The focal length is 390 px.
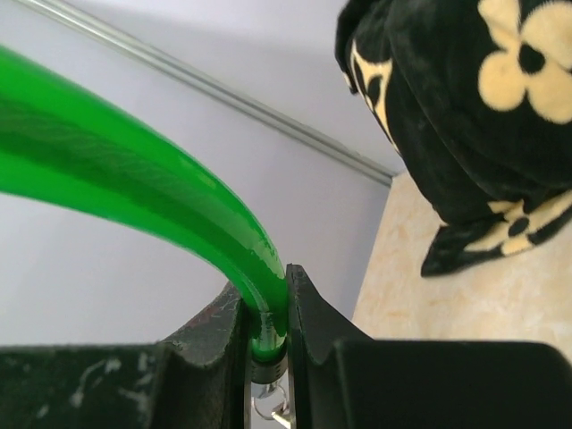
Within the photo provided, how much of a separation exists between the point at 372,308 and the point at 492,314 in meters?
0.288

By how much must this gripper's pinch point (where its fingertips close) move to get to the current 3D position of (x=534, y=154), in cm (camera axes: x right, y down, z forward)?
(22.4, -7.5, 19.1)

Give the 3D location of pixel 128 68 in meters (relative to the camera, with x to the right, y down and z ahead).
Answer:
(-0.330, -0.306, 0.806)

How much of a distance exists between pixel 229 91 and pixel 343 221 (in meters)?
0.383

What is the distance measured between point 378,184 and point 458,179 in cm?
51.2

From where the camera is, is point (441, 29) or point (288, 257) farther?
point (288, 257)

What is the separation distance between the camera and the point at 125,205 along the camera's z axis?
0.051 meters

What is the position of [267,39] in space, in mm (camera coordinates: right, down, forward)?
(-33, -312, 689)

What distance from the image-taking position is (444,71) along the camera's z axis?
0.366m

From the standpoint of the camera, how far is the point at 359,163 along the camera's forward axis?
903 mm

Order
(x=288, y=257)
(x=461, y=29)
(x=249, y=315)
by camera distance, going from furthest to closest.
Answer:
(x=288, y=257)
(x=461, y=29)
(x=249, y=315)

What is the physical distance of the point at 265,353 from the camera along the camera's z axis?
4.14 inches

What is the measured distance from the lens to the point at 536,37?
0.921ft

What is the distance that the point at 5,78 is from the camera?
0.040m

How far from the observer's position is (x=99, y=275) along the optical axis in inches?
26.97

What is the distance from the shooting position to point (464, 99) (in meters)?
0.359

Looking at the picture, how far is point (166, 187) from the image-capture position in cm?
5.4

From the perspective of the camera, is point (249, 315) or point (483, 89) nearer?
point (249, 315)

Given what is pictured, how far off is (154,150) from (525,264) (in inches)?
18.98

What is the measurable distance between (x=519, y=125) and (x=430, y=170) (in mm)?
122

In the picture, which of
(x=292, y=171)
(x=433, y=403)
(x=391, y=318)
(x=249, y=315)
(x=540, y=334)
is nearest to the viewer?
(x=433, y=403)

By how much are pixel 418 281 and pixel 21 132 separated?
0.630 meters

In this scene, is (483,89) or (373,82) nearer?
(483,89)

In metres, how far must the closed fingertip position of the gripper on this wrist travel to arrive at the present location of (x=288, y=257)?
0.670

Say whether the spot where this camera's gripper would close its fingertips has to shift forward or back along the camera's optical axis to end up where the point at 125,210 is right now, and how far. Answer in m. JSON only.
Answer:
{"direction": "back", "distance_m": 0.097}

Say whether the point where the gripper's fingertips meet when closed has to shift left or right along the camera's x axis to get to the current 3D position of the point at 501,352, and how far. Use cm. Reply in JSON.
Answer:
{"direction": "right", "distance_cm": 2.3}

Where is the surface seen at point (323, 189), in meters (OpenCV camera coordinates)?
(0.087, -0.058, 0.884)
